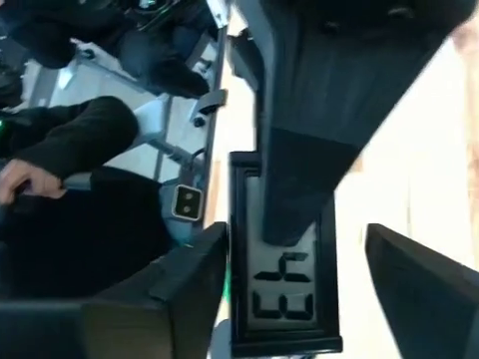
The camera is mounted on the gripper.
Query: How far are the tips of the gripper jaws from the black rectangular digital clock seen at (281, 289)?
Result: 19 mm
